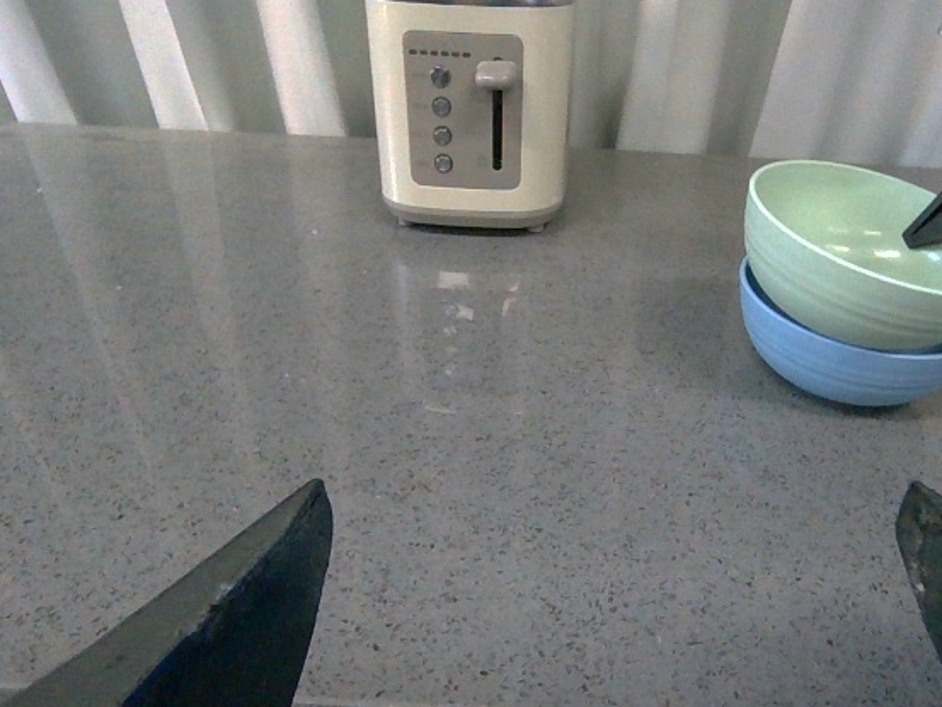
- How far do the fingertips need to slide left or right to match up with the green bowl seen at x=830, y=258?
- Right: 12.1 cm.
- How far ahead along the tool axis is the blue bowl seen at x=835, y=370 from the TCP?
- 21.6 cm.
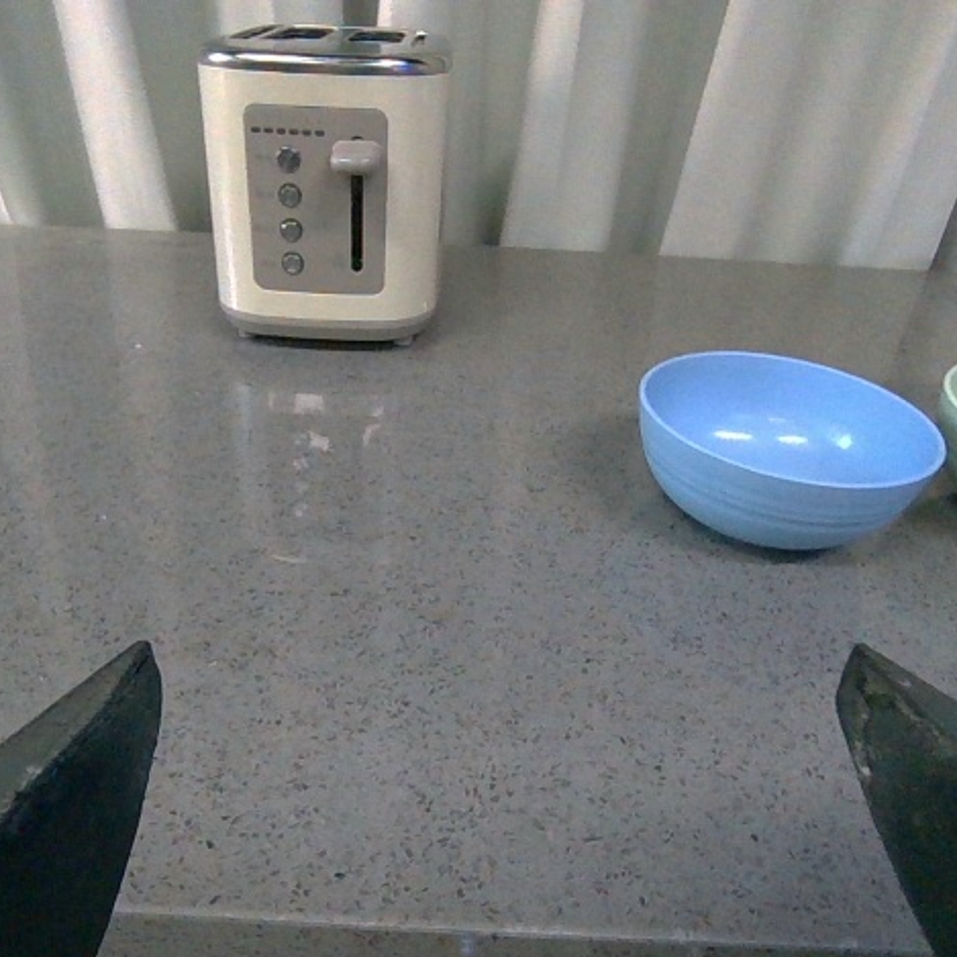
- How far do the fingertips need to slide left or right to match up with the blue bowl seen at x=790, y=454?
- Right: 18.8 cm.
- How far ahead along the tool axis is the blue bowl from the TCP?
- 30.3 cm.
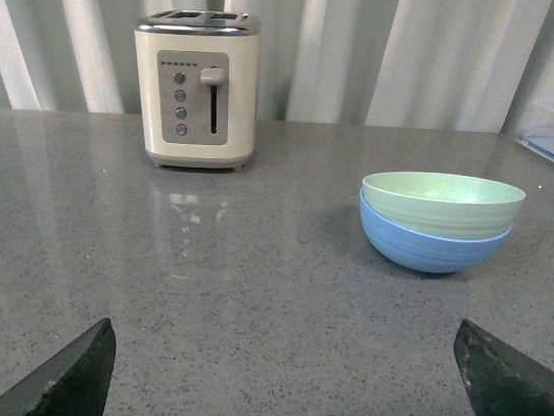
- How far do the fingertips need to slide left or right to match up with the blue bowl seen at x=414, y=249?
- Right: 13.5 cm.
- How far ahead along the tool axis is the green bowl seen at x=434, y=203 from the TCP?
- 21.1 cm.
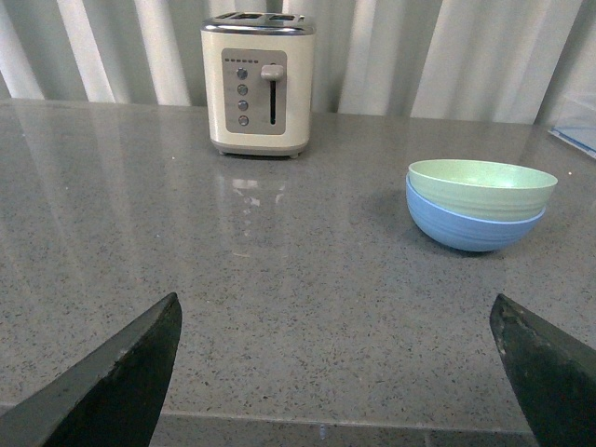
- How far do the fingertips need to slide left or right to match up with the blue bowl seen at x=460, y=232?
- Right: 14.1 cm.
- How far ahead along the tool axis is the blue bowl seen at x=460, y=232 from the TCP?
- 21.6 cm.
